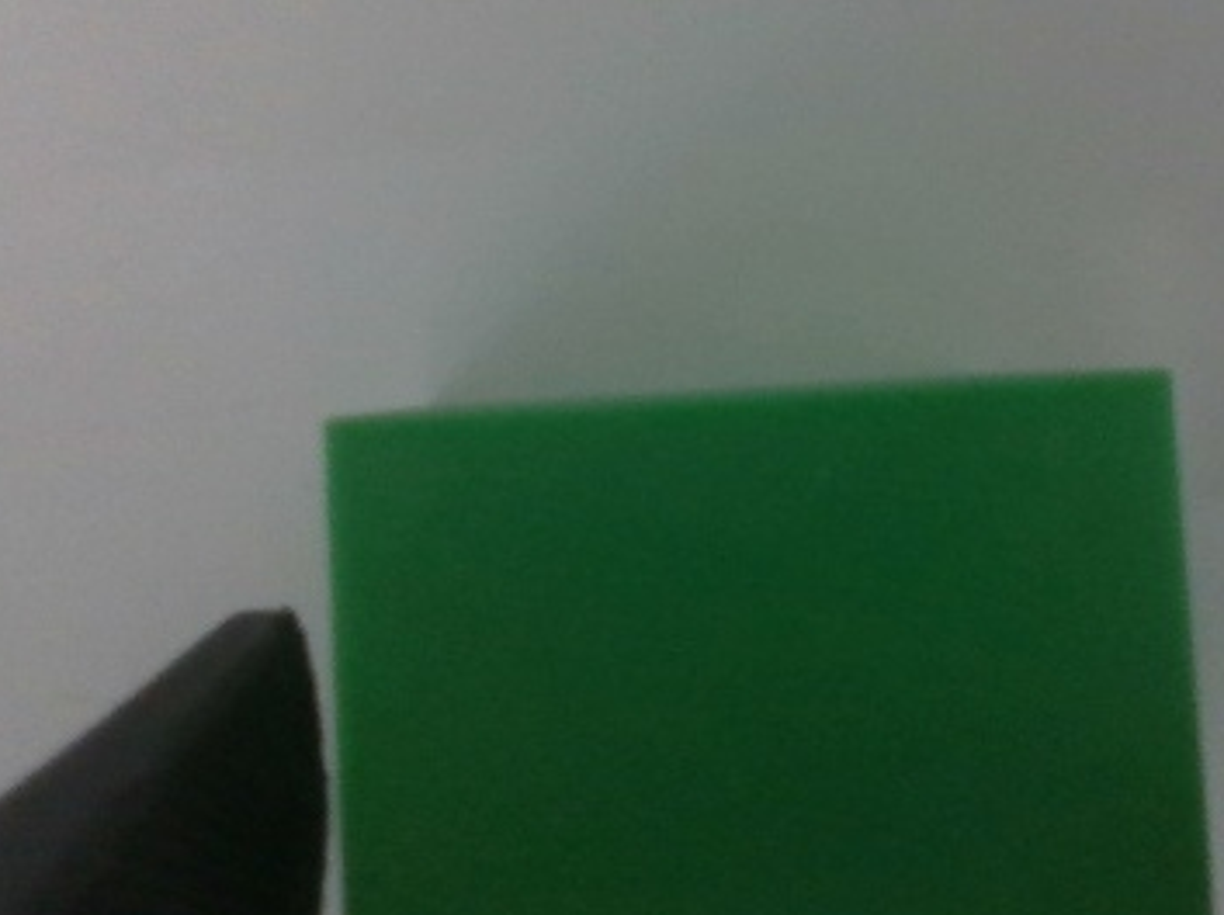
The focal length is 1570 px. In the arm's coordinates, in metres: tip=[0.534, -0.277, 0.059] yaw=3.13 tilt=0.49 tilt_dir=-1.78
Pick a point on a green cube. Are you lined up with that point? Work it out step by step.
Green cube: at (754, 646)
Going straight down, the gripper lands at: (818, 700)
Gap right in the image ≈ -0.006 m
Gap up in the image ≈ 0.006 m
Image right, in the arm's axes = (cos(yaw), sin(yaw)) = (cos(3.13), sin(3.13)) = (-1.000, 0.012)
Image up, in the arm's axes = (-sin(yaw), cos(yaw)) = (-0.012, -1.000)
Move = gap right × image right + gap up × image up = -0.006 × (-1.000, 0.012) + 0.006 × (-0.012, -1.000) = (0.006, -0.006) m
Target = tip + move = (0.534, -0.277) + (0.006, -0.006) = (0.540, -0.283) m
Distance to move = √(0.006² + (-0.006)²) = 0.008 m
Lined up (within 0.02 m)? 0.008 < 0.02, so yes
